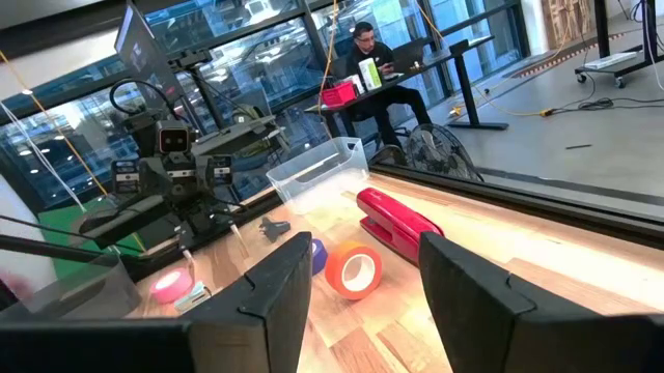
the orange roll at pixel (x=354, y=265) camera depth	369 millimeters
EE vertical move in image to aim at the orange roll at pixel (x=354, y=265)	down
